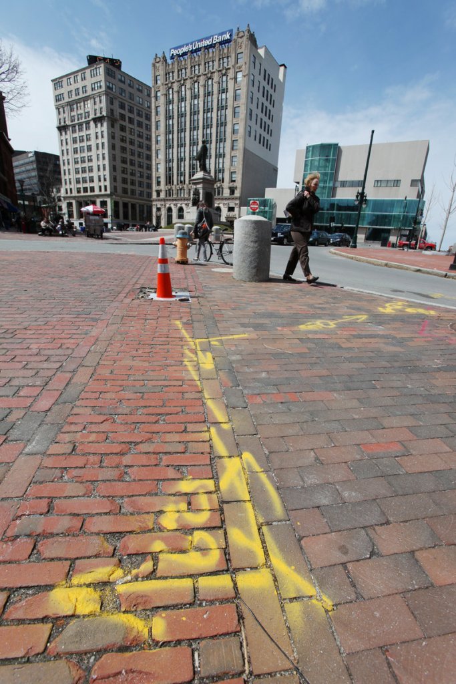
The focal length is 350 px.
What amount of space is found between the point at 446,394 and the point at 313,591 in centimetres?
228

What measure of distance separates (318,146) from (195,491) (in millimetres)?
75654

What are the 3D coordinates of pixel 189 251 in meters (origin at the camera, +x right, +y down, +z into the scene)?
(-1.69, -3.96, 15.37)

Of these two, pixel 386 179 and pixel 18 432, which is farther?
pixel 386 179

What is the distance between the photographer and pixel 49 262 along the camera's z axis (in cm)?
977

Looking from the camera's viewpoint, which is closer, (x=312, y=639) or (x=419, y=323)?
(x=312, y=639)

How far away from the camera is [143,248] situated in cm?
1838

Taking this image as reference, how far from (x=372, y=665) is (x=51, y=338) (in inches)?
144

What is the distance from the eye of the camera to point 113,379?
9.42ft

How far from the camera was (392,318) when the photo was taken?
17.3 feet

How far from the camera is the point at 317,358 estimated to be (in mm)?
3607

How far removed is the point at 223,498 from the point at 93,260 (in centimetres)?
1061

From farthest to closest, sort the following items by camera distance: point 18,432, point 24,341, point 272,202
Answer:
point 272,202 → point 24,341 → point 18,432

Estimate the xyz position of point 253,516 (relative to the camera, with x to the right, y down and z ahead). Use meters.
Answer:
(0.12, 0.82, 1.64)

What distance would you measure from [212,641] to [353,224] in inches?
2910

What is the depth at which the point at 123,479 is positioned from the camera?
182 cm

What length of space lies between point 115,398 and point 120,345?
3.72ft

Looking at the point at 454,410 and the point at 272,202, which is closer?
the point at 454,410

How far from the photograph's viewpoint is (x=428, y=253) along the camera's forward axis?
34812 mm

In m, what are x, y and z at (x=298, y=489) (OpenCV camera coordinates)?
(0.37, 0.77, 1.83)

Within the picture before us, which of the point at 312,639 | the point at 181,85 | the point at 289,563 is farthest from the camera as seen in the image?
the point at 181,85

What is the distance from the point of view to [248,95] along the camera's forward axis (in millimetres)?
67562

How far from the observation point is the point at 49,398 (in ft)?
8.34
